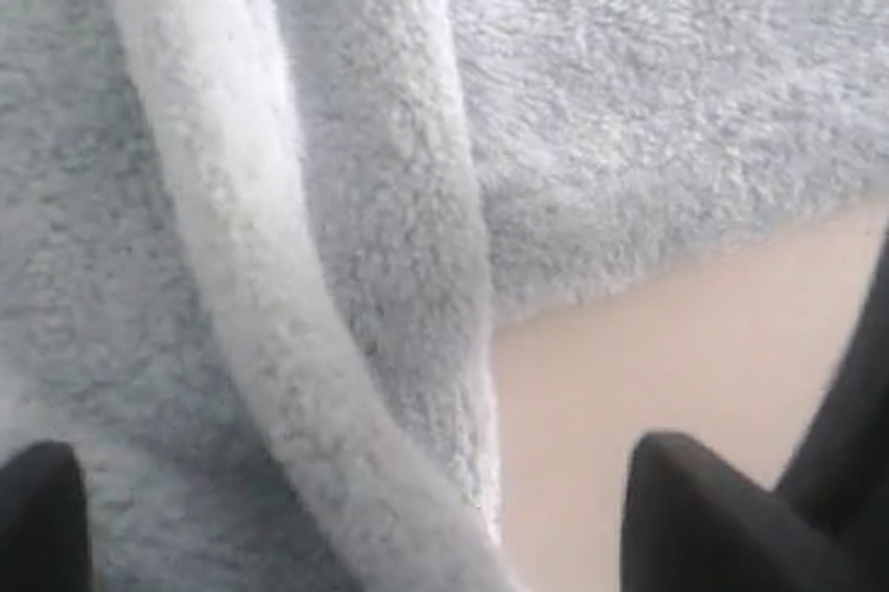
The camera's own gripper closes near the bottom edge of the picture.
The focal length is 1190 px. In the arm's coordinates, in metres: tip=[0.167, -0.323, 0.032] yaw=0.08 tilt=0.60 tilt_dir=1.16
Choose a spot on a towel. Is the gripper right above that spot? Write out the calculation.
Towel: at (134, 95)
Where the gripper would land: (298, 553)
Gap right in the picture: about -0.021 m
Gap up in the picture: about 0.059 m
Picture right, in the arm's axes = (cos(yaw), sin(yaw)) = (cos(0.08), sin(0.08)) = (0.997, 0.080)
Picture up, in the arm's axes = (-sin(yaw), cos(yaw)) = (-0.080, 0.997)
Move = gap right * picture right + gap up * picture up = -0.021 * (0.997, 0.080) + 0.059 * (-0.080, 0.997) = (-0.026, 0.057) m
Target = tip + move = (0.167, -0.323) + (-0.026, 0.057) = (0.141, -0.266) m
Distance to move = sqrt((-0.026)^2 + 0.057^2) = 0.063 m
Lined up (within 0.02 m)? 0.063 >= 0.02, so no
